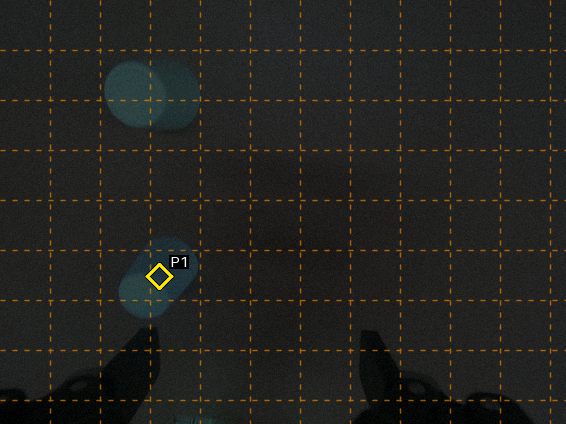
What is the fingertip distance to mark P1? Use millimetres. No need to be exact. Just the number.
246
